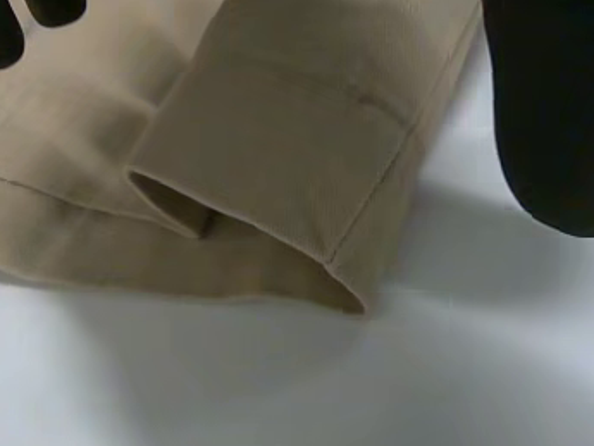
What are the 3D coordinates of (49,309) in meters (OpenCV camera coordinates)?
(-0.062, 0.021, 0.165)

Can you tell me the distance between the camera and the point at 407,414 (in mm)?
135

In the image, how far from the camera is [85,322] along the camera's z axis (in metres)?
0.160

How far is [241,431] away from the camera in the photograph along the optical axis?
5.44 inches

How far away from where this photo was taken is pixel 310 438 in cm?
13.5

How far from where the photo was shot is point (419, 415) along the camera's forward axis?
13.5 cm

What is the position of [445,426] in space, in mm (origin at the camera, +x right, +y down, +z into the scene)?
(27, 38, 133)

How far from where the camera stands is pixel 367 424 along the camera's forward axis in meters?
0.135

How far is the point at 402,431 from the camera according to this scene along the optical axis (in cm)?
13.4

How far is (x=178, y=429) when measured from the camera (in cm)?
14.1

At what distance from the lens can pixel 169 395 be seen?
14.5cm
